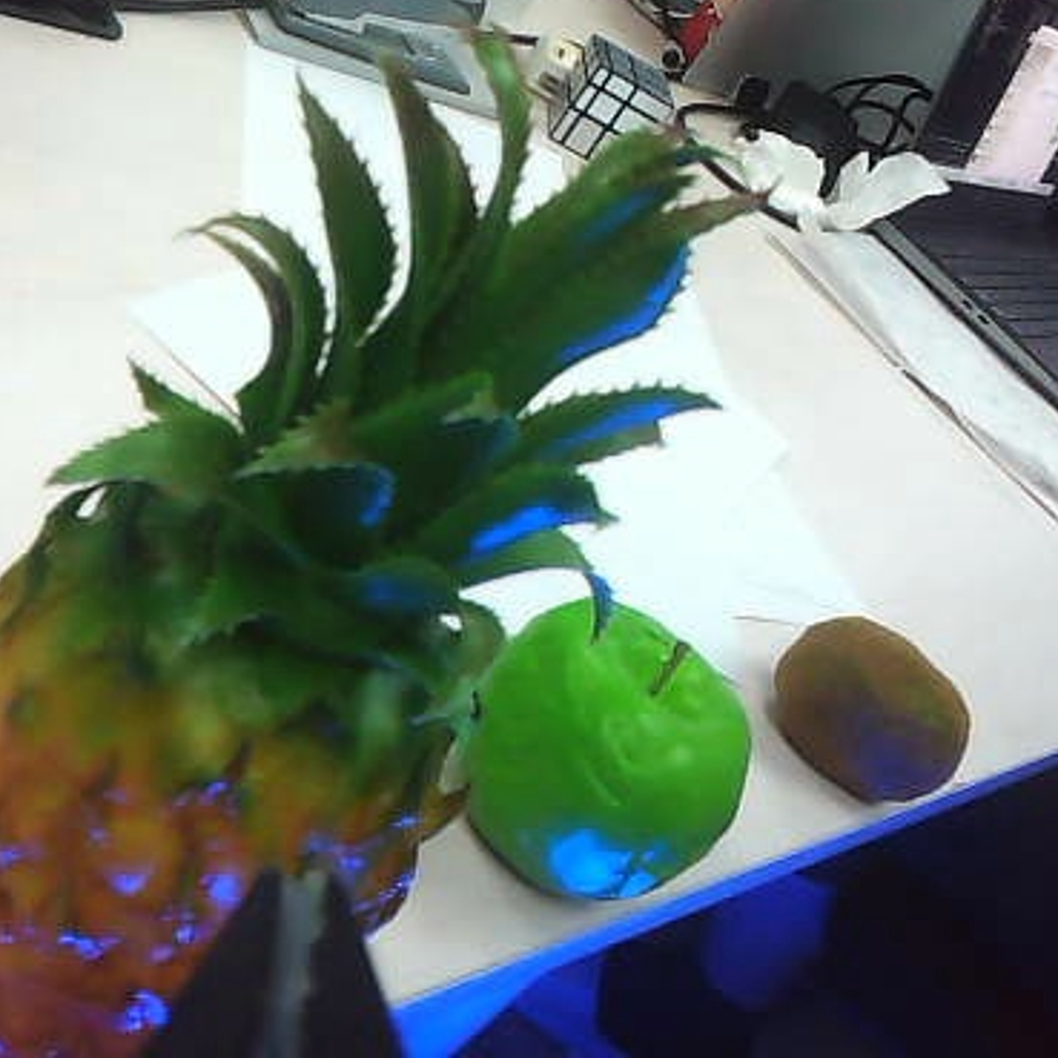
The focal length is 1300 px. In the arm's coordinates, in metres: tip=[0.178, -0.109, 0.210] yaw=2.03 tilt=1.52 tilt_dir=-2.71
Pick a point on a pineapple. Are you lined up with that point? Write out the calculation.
Pineapple: at (156, 830)
Where the gripper would land if lowered straight down: below the picture
Offset right in the picture ≈ 0.010 m
Offset up in the picture ≈ 0.077 m
Picture right, in the arm's axes = (cos(yaw), sin(yaw)) = (cos(2.03), sin(2.03)) = (-0.443, 0.896)
Picture up, in the arm's axes = (-sin(yaw), cos(yaw)) = (-0.896, -0.443)
Move = offset right × picture right + offset up × picture up = 0.010 × (-0.443, 0.896) + 0.077 × (-0.896, -0.443) = (-0.073, -0.025) m
New position = tip + move = (0.178, -0.109) + (-0.073, -0.025) = (0.105, -0.134) m
Distance to move = √((-0.073)² + (-0.025)²) = 0.077 m
Lined up (within 0.02 m)? 0.077 ≥ 0.02, so no
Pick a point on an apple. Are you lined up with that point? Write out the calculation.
Apple: at (612, 755)
Where the gripper would land if lowered straight down: below the picture
Offset right in the picture ≈ 0.129 m
Offset up in the picture ≈ 0.171 m
Picture right, in the arm's axes = (cos(yaw), sin(yaw)) = (cos(2.03), sin(2.03)) = (-0.443, 0.896)
Picture up, in the arm's axes = (-sin(yaw), cos(yaw)) = (-0.896, -0.443)
Move = offset right × picture right + offset up × picture up = 0.129 × (-0.443, 0.896) + 0.171 × (-0.896, -0.443) = (-0.210, 0.040) m
New position = tip + move = (0.178, -0.109) + (-0.210, 0.040) = (-0.032, -0.069) m
Distance to move = √((-0.210)² + 0.040²) = 0.214 m
Lined up (within 0.02 m)? 0.214 ≥ 0.02, so no
